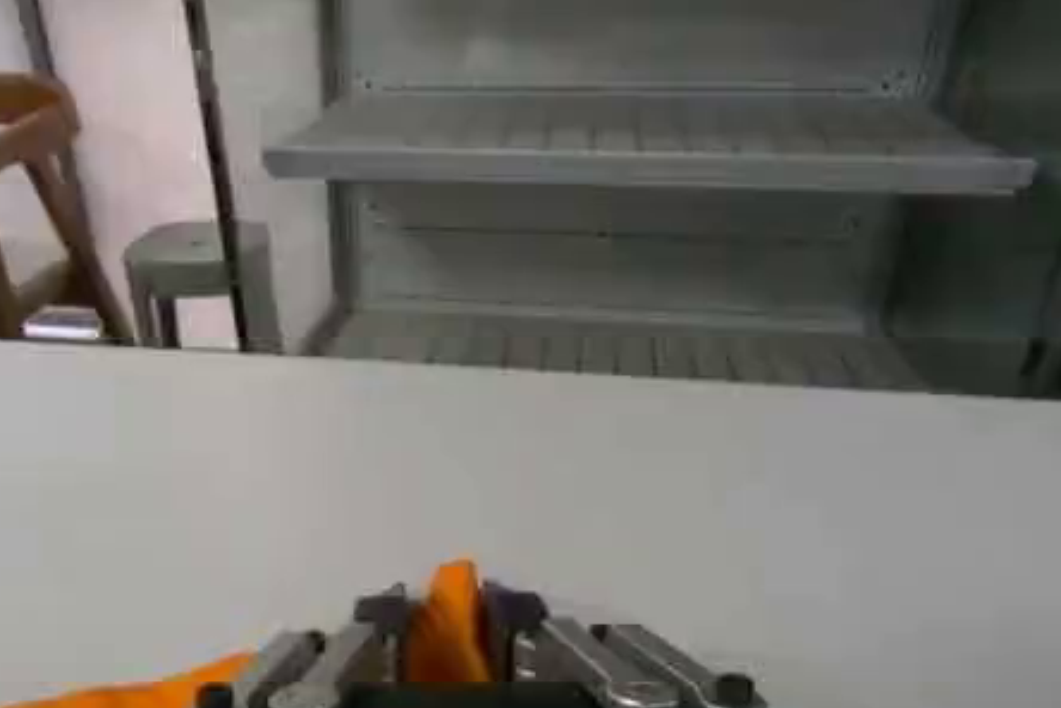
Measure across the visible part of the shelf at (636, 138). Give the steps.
Physical size ≈ 86.7 cm
Opposite edges: (295, 131), (990, 147)
Apparent size = √((990 - 295)² + (147 - 131)²) = 695 px
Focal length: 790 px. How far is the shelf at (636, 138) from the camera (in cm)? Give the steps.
Depth = focal length · physical size / apparent size = 790 · 86.7 / 695 = 98.6 cm
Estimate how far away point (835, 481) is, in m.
0.27
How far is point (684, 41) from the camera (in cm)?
116.9
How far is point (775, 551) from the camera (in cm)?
24.3
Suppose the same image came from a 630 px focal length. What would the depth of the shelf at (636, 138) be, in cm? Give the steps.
Depth = focal length · physical size / apparent size = 630 · 86.7 / 695 = 78.6 cm
